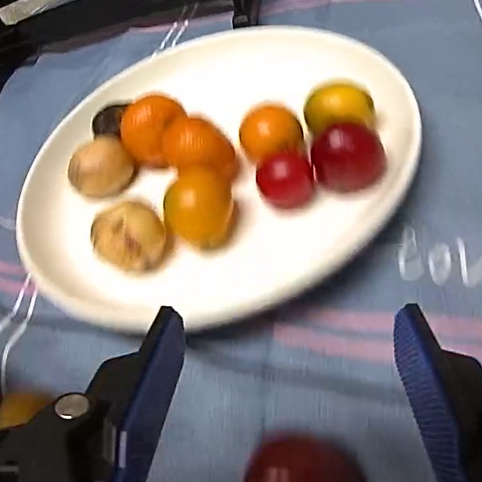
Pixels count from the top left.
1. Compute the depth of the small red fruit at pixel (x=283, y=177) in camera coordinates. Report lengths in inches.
The small red fruit at pixel (x=283, y=177) lies at roughly 9.4 inches from the camera.
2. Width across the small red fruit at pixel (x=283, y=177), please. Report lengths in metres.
The small red fruit at pixel (x=283, y=177) is roughly 0.030 metres across.
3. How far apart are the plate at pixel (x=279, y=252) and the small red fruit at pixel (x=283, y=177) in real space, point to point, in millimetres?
The segment joining the plate at pixel (x=279, y=252) and the small red fruit at pixel (x=283, y=177) has a length of 38 millimetres.
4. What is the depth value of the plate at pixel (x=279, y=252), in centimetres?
Seen from the camera, the plate at pixel (x=279, y=252) lies at a depth of 23.5 centimetres.
